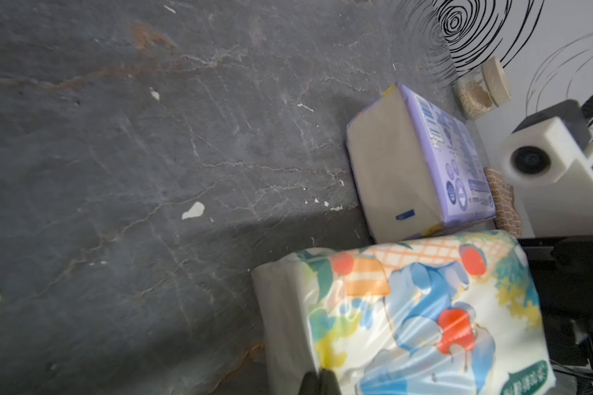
[INFO] the elephant tissue pack seen at <415, 315> lateral side: right
[INFO] fingertips to the elephant tissue pack seen at <415, 315> along approach axis: 2.1 cm
